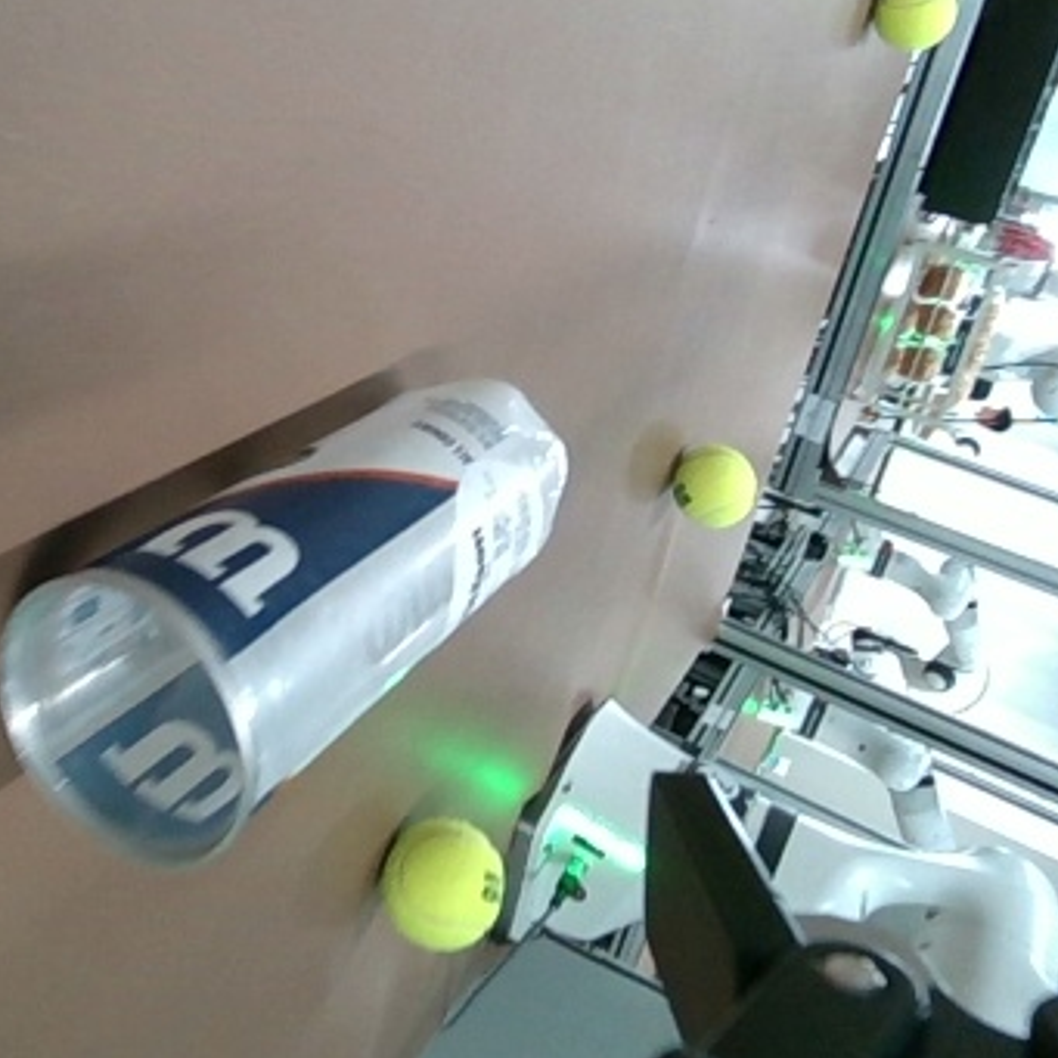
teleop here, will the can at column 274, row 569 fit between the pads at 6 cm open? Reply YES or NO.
NO.
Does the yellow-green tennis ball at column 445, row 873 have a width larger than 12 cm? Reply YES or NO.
NO.
